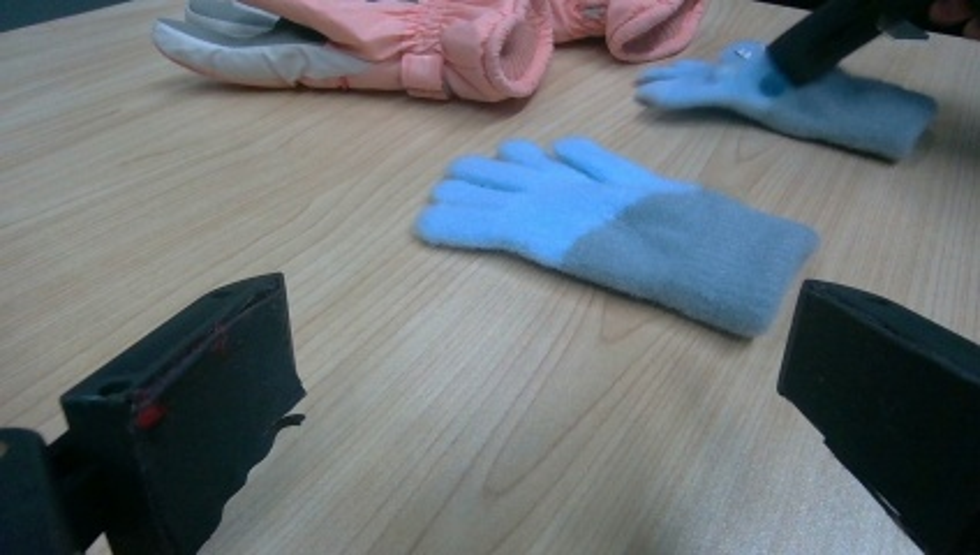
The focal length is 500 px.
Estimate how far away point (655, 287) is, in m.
0.160
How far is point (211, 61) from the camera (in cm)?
26.5
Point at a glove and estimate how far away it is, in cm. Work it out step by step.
Pixel: (639, 232)
Edges: (448, 174), (794, 276)
Size in pixels = √((794 − 448)² + (276 − 174)²) = 361 px
True size ≈ 13.1 cm
Depth = focal length × true size / size in pixels = 500 × 13.1 / 361 = 18.1 cm
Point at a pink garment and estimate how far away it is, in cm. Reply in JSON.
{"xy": [468, 49], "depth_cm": 23.0}
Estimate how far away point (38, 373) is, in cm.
14.7
